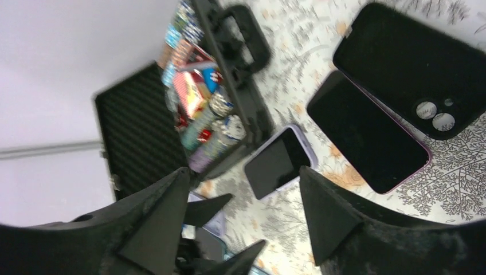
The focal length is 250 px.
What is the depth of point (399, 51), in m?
0.25
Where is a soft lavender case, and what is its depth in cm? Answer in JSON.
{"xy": [301, 137], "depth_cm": 34.9}
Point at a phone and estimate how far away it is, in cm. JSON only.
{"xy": [387, 156], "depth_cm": 26.3}
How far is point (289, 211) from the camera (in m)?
0.40
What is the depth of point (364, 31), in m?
0.27
